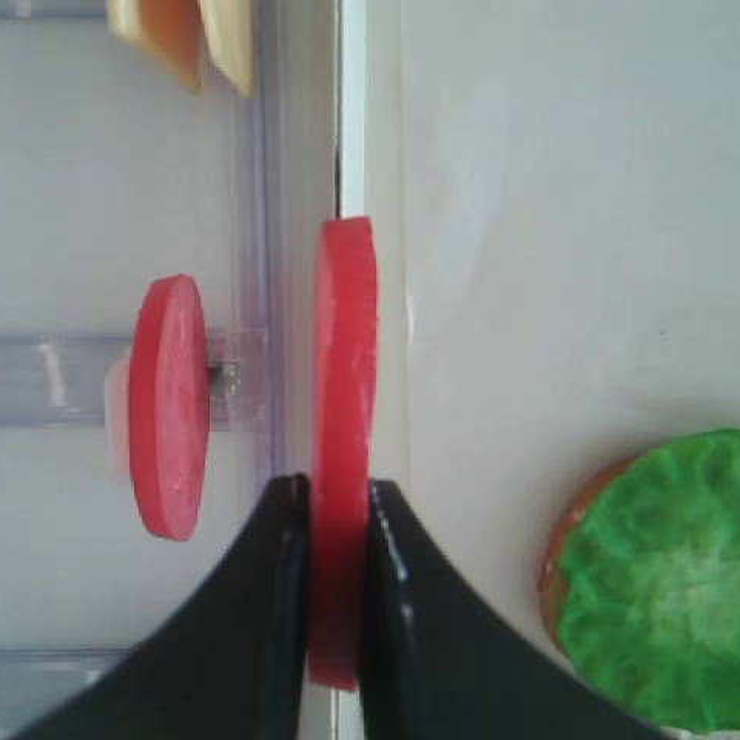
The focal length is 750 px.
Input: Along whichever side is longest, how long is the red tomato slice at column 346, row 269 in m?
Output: Best guess, 0.064 m.
